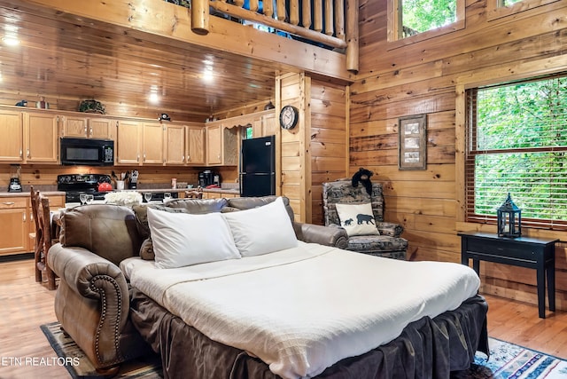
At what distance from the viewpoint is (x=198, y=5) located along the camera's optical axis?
3420mm

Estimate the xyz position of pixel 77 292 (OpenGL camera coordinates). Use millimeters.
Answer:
(-1195, -596, -2236)

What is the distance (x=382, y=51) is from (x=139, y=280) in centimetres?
385

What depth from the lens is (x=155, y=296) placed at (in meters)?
2.16

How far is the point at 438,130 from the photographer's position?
4164 millimetres

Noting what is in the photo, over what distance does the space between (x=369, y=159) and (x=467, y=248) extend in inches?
66.3

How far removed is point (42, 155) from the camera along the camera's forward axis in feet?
19.6

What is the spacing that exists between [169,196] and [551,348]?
5704 millimetres

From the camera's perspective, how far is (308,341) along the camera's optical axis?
1396mm

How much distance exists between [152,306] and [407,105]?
3549 millimetres

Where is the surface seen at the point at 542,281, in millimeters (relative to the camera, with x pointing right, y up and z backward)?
(2104, -748, -3131)

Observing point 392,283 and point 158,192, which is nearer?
point 392,283

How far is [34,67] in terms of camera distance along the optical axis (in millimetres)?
4676

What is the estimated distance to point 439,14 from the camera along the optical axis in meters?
4.26

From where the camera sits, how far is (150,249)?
2.68 meters

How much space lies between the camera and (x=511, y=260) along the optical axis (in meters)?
3.28

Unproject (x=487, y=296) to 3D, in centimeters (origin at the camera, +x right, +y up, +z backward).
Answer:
(201, -105, -379)

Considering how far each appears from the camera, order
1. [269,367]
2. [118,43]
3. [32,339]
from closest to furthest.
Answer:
[269,367], [32,339], [118,43]

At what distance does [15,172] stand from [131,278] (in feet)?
16.1

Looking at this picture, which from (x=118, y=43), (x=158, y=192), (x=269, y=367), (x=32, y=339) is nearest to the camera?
(x=269, y=367)

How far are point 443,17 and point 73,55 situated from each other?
404cm

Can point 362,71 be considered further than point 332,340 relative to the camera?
Yes

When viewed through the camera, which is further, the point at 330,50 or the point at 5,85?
the point at 5,85
